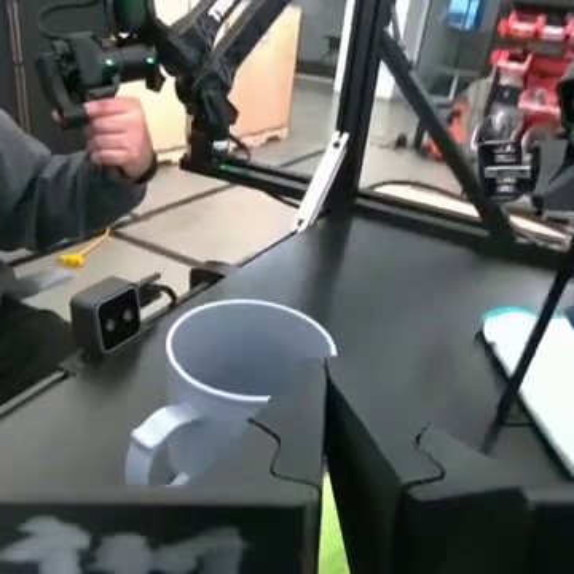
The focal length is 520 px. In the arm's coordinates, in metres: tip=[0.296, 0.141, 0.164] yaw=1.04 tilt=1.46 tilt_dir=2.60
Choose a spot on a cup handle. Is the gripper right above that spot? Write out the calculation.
Cup handle: pixel (174, 416)
Where the gripper would land: below the picture
Gap right in the picture ≈ -0.047 m
Gap up in the picture ≈ 0.093 m
Picture right, in the arm's axes = (cos(yaw), sin(yaw)) = (cos(1.04), sin(1.04)) = (0.506, 0.862)
Picture up, in the arm's axes = (-sin(yaw), cos(yaw)) = (-0.862, 0.506)
Move = gap right × picture right + gap up × picture up = -0.047 × (0.506, 0.862) + 0.093 × (-0.862, 0.506) = (-0.104, 0.007) m
New position = tip + move = (0.296, 0.141) + (-0.104, 0.007) = (0.192, 0.148) m
Length of the move = √((-0.104)² + 0.007²) = 0.104 m
Lined up (within 0.02 m)? 0.104 ≥ 0.02, so no
